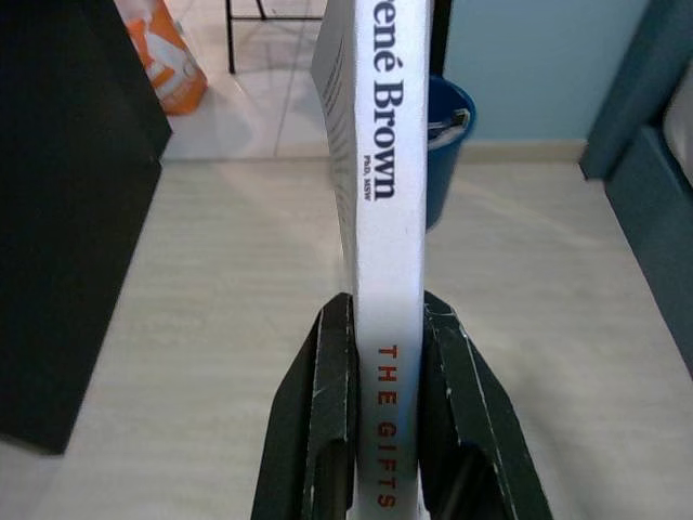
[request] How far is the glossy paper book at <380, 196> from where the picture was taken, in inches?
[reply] It's roughly 2.8 inches from the lens.
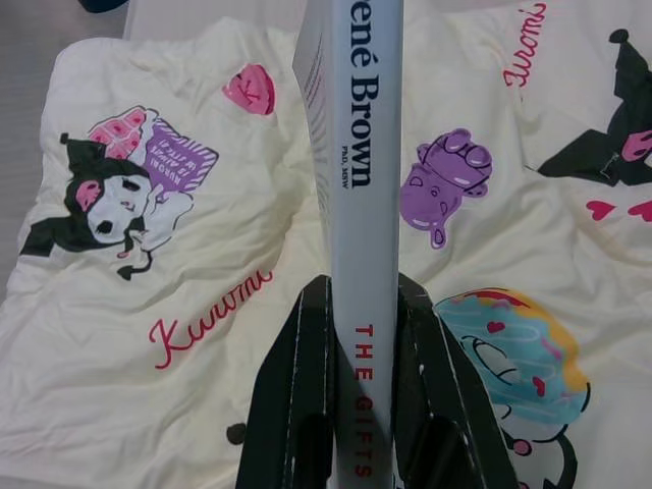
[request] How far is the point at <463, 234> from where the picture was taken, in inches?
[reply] It's roughly 15.0 inches from the lens.
